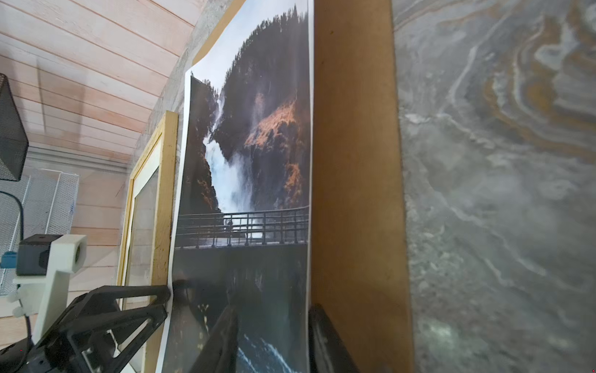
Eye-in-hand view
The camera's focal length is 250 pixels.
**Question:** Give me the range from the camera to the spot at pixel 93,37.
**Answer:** 0.389 metres

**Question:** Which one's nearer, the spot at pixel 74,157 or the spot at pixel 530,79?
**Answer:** the spot at pixel 530,79

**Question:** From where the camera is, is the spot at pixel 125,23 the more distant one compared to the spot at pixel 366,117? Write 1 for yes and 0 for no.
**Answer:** 1

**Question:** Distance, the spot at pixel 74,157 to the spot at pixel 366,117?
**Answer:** 1.028 metres

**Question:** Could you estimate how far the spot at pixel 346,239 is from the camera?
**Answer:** 0.124 metres

